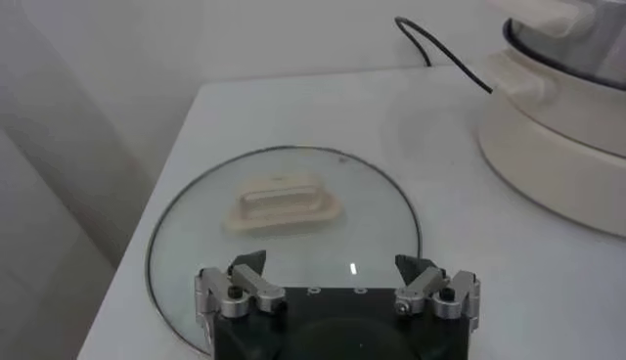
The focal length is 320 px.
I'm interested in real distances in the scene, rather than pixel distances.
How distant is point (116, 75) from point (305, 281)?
1.794 feet

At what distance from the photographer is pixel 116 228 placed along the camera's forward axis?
84.2cm

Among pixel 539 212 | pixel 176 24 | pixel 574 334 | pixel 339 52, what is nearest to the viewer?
pixel 574 334

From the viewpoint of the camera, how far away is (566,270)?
11.66 inches

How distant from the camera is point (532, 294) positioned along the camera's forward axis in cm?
28.0

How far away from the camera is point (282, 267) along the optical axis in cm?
30.5

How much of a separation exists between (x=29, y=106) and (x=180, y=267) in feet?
1.846

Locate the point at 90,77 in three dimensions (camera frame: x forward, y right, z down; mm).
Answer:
(589, -414, -191)

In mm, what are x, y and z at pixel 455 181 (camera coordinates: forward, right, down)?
(393, 172, 0)

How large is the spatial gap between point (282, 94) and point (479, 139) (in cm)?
32.9

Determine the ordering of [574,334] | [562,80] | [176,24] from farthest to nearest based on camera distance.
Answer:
[176,24] → [562,80] → [574,334]

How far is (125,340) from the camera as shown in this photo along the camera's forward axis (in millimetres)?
262

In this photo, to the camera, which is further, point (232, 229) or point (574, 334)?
point (232, 229)

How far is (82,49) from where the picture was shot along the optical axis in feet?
1.828

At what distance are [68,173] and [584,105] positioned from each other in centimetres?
90.6

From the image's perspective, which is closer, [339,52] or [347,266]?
[347,266]

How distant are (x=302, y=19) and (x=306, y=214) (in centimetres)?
40.6

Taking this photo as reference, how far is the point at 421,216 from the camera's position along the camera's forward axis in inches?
13.88

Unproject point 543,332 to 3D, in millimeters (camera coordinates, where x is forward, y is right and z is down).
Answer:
(257, 184, 121)

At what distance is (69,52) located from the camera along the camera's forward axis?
55.7 centimetres

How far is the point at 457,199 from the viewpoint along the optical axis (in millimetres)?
370

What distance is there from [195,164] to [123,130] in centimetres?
34.0

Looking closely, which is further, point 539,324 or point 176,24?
point 176,24
